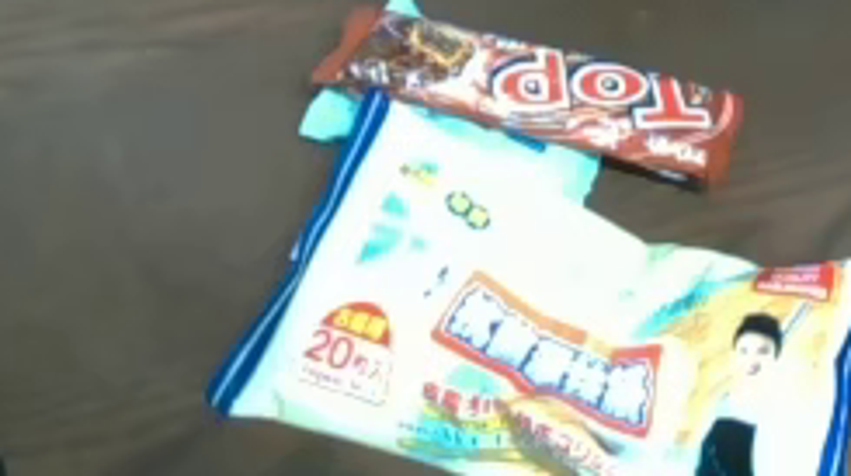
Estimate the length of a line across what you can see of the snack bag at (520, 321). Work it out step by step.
Physical span ≈ 21.1 cm
Endpoints: (307, 232), (842, 457)
Span in the image = √((842 − 307)² + (457 − 232)²) = 580 px
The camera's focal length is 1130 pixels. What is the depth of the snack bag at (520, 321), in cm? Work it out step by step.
Distance = focal length × physical span ÷ span in the image = 1130 × 21.1 ÷ 580 = 41.1 cm
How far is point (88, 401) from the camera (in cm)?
41.7
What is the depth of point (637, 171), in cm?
49.5
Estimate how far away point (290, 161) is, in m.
0.489
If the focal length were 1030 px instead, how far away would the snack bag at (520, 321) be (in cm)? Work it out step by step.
Distance = focal length × physical span ÷ span in the image = 1030 × 21.1 ÷ 580 = 37.5 cm
